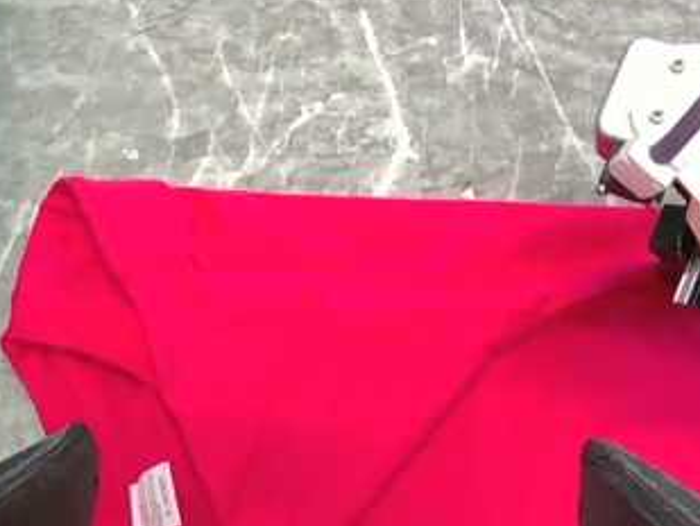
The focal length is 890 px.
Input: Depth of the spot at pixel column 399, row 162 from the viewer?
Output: 0.481 m
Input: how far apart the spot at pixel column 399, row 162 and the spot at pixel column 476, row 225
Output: 0.054 m
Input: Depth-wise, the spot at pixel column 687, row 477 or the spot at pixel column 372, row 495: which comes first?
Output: the spot at pixel column 372, row 495
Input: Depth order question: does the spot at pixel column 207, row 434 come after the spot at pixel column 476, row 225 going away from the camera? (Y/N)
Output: N
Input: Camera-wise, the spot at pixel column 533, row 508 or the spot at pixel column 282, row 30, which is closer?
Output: the spot at pixel column 533, row 508
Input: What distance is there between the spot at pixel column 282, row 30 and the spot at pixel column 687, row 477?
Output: 0.320 m
